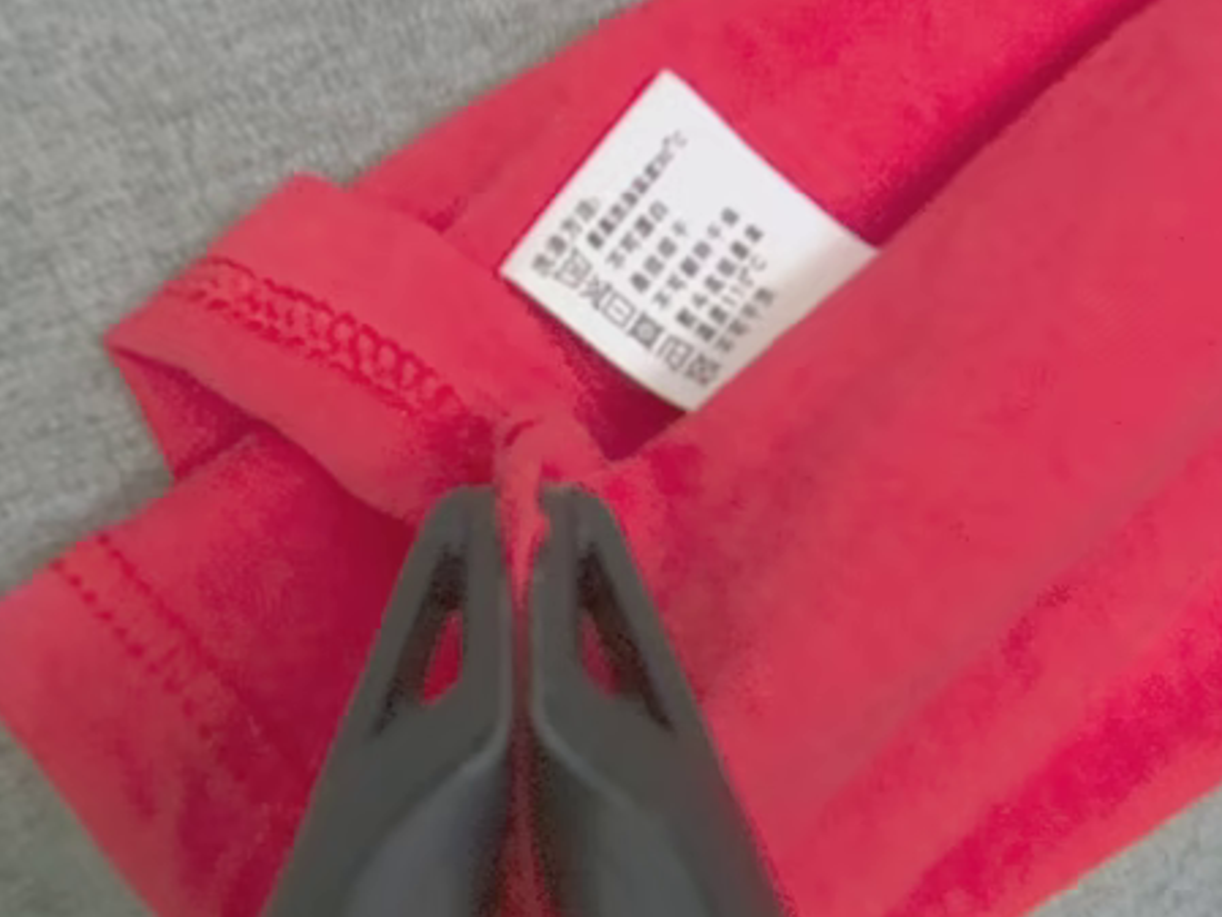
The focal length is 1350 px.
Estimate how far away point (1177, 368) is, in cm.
14.8
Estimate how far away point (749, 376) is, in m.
0.145
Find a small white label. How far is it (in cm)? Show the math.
Pixel: (681, 254)
Edges: (580, 166), (773, 338)
Size in pixels = √((773 - 580)² + (338 - 166)²) = 259 px
Actual size ≈ 2.8 cm
Distance = focal length · actual size / size in pixels = 1350 · 2.8 / 259 = 14.6 cm
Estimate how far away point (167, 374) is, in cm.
13.7
